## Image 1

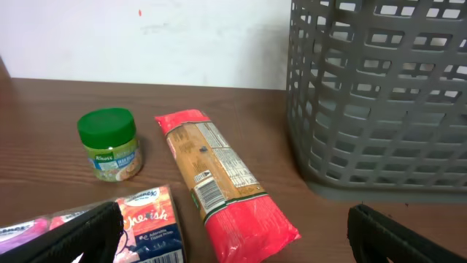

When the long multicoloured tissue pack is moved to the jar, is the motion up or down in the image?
Up.
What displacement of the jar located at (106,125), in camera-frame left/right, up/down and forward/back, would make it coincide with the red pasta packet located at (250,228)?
Right: 0.175 m, then down: 0.107 m, then back: 0.051 m.
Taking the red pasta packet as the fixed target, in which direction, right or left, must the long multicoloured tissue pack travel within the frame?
Right.
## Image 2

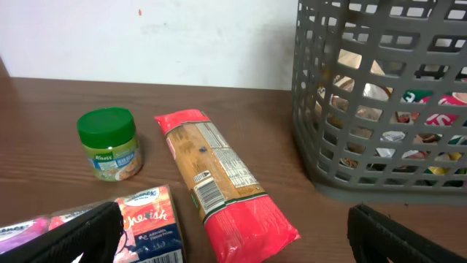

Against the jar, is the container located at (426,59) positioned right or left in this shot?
Right.
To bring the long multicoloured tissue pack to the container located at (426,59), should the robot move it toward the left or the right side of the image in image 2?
Right.
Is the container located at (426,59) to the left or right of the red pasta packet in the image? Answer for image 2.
Right.
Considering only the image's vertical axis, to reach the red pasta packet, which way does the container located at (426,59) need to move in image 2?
Down.
